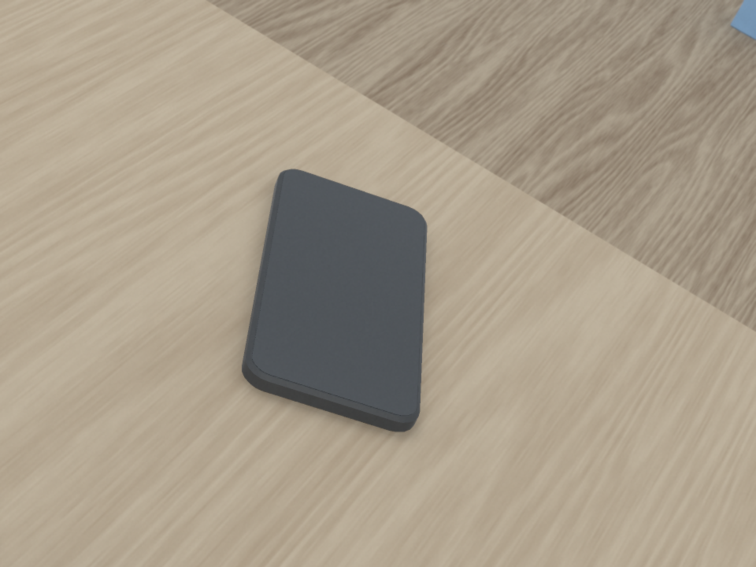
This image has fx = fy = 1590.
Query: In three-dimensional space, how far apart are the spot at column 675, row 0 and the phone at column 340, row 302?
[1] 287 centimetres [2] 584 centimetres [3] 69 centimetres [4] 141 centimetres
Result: [1] 287 centimetres
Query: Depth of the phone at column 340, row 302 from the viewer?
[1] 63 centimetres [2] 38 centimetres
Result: [1] 63 centimetres
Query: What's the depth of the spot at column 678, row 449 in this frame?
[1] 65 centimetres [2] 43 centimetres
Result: [1] 65 centimetres
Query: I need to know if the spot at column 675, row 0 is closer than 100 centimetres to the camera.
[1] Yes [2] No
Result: [2] No
